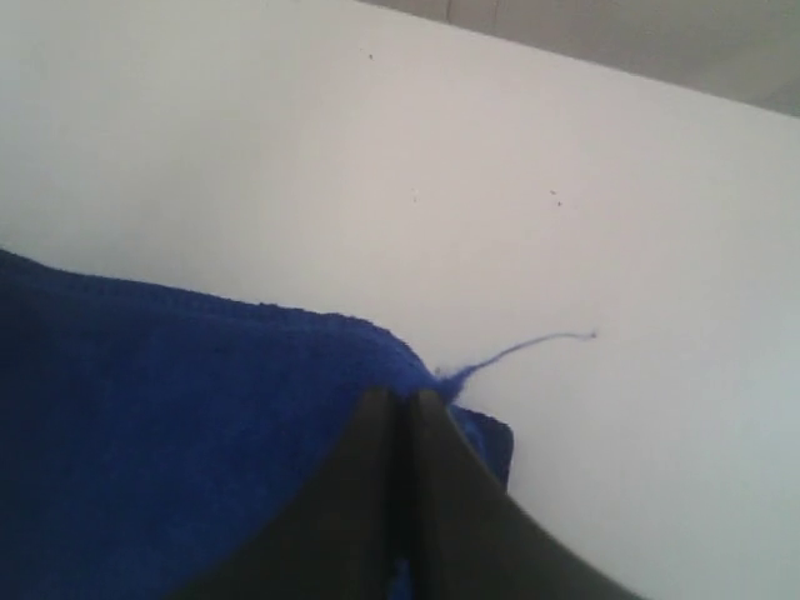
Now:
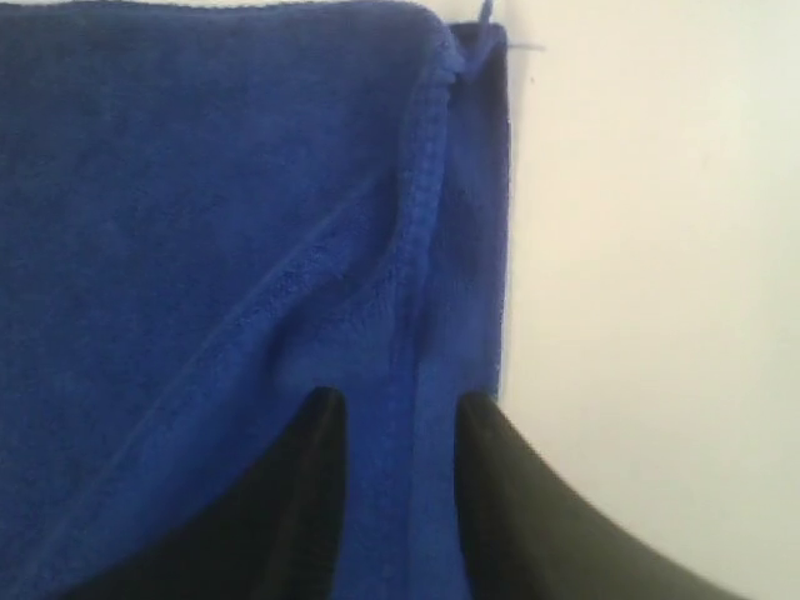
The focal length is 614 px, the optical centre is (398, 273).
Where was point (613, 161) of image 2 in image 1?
out of view
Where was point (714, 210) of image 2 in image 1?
out of view
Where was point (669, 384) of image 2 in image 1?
out of view
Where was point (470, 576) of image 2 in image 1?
on the gripper
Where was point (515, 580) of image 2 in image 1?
on the gripper
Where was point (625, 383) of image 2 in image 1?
out of view
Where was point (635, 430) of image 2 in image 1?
out of view
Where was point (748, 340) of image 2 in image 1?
out of view
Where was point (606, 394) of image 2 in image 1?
out of view
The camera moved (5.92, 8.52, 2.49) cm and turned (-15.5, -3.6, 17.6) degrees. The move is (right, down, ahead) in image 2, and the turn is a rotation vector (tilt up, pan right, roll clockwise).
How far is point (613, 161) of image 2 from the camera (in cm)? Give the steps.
In image 1: out of view, so can't triangulate
Depth ≈ 17.3 cm
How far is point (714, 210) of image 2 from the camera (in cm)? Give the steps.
In image 1: out of view, so can't triangulate
Depth ≈ 16.6 cm
